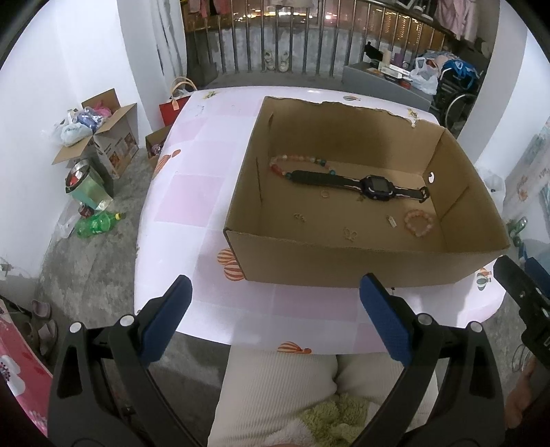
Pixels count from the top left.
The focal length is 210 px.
Question: Where along the depth axis is the small tag at pixel column 391, row 221, counting from the camera?
Answer: 10.9 inches

Question: Which is nearer to the camera, would you say: the open cardboard box at pixel column 361, row 265 or the black watch at pixel column 361, row 182?
Answer: the open cardboard box

Question: What distance is the green bottle at pixel column 94, row 224 from the camera at?
Answer: 29.2 inches

Question: Quick one: depth of the pink table at pixel column 192, row 193?
Answer: 12.3 inches

Question: Which object lies further away from the lens, the spot at pixel column 235, row 71 or the spot at pixel column 429, row 89?
Answer: the spot at pixel column 235, row 71

Question: What's the distance from my viewpoint to the spot at pixel column 321, row 131?
Answer: 11.7 inches

Question: Less than 4.5 inches from the camera: is that where the spot at pixel column 429, row 144 is? (Y/N)
Answer: N

Question: How far is the spot at pixel column 187, row 110 from where the picture was taken?
Answer: 19.0 inches

